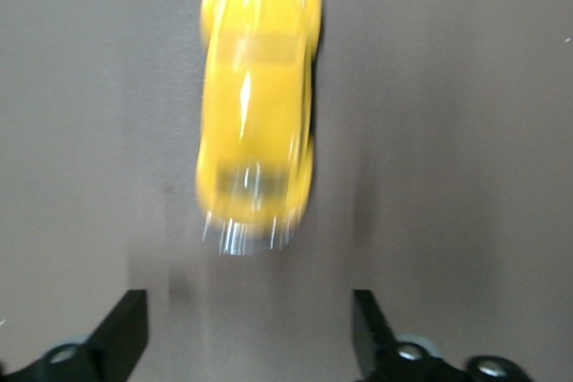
Query: Give me the in-plane correction for aiming the gripper at the car. In centimetres, please.
Result: 0.4 centimeters right and 8.3 centimeters up
Query: Estimate depth: the car. In centimetres, please.
Result: ~14.1 centimeters
